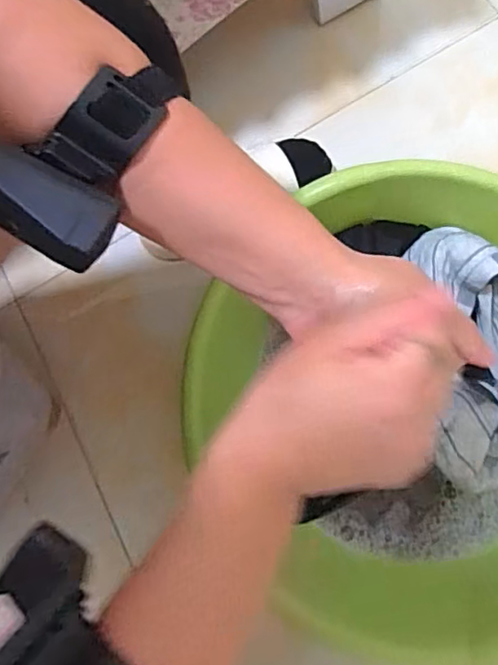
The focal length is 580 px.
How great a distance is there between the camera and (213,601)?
10.62 inches

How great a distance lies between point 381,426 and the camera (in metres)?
0.261

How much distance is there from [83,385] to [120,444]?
88 millimetres

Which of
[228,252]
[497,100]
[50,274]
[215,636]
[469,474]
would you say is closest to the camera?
[215,636]

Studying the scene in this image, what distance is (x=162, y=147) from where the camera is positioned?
0.913 ft

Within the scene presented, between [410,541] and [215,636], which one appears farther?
[410,541]

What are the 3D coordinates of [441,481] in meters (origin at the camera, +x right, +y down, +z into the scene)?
(0.214, 0.157, 0.662)

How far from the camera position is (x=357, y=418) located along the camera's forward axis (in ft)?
0.857

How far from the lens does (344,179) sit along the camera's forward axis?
60.3cm

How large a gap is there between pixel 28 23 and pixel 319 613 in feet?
1.647

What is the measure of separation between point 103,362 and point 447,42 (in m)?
0.655

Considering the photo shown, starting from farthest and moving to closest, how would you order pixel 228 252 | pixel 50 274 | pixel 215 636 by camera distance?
pixel 50 274 → pixel 228 252 → pixel 215 636

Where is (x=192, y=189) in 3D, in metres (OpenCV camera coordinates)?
(-0.027, -0.071, 0.282)

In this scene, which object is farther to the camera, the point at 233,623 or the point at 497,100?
the point at 497,100

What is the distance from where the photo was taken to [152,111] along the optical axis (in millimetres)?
275

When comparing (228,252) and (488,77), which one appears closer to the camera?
(228,252)

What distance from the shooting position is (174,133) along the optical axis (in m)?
0.280

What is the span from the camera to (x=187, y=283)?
81.1 centimetres

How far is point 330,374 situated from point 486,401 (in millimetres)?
453

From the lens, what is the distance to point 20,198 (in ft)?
0.850

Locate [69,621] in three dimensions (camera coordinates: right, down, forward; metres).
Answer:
(-0.067, 0.108, 0.274)

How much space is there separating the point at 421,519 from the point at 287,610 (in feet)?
0.653

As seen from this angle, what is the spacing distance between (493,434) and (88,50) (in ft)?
1.869
